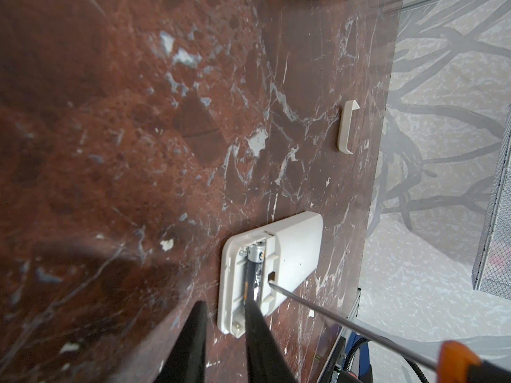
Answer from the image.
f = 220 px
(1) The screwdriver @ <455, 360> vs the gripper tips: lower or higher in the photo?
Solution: lower
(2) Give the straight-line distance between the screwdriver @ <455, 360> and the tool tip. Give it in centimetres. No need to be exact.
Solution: 7 centimeters
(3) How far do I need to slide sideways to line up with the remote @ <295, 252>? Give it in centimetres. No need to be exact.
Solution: 5 centimeters right
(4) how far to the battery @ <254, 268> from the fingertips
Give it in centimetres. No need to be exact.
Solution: 4 centimeters
